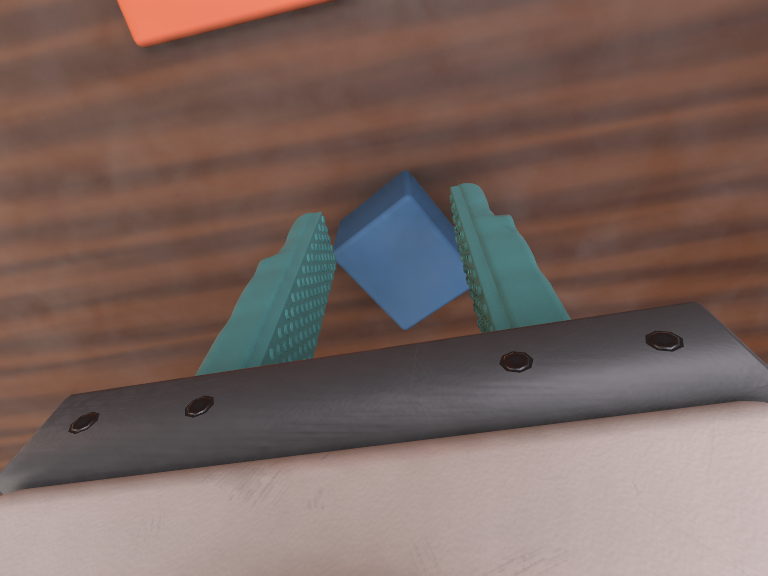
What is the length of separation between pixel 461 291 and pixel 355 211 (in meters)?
0.073

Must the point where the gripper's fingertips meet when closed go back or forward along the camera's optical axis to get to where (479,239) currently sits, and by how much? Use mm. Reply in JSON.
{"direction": "back", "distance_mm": 55}

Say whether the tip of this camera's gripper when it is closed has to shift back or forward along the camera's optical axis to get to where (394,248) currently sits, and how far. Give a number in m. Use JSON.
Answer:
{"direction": "forward", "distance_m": 0.038}

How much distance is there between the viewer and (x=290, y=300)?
127 mm

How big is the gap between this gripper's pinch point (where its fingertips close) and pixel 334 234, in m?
0.090

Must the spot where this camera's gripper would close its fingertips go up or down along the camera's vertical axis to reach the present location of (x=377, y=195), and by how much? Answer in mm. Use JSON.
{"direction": "up", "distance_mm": 25}

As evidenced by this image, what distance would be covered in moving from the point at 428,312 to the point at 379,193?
68 mm

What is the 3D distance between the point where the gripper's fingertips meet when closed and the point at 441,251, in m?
0.047

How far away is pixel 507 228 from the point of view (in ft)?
0.435

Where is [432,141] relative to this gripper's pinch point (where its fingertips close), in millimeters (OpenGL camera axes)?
(23, 52, -57)

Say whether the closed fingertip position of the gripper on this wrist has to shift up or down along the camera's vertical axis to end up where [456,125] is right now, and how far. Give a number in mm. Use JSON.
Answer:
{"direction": "up", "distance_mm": 59}

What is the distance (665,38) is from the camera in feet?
0.708

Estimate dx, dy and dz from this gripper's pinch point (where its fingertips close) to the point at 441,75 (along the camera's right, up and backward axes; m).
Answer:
(0.025, 0.079, -0.041)

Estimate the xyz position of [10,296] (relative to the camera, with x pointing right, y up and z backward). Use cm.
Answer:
(-23.7, -0.5, -29.3)

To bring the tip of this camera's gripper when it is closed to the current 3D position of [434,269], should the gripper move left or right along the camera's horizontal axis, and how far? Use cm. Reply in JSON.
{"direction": "right", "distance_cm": 2.2}

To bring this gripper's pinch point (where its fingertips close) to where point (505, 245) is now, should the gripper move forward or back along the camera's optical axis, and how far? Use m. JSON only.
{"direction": "back", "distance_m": 0.061}

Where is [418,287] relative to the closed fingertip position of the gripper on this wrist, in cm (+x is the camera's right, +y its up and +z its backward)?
(1.5, -2.4, -4.9)

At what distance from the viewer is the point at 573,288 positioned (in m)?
0.284

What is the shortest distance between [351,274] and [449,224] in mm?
64

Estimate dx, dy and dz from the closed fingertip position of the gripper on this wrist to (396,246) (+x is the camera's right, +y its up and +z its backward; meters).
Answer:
(0.003, -0.004, -0.038)
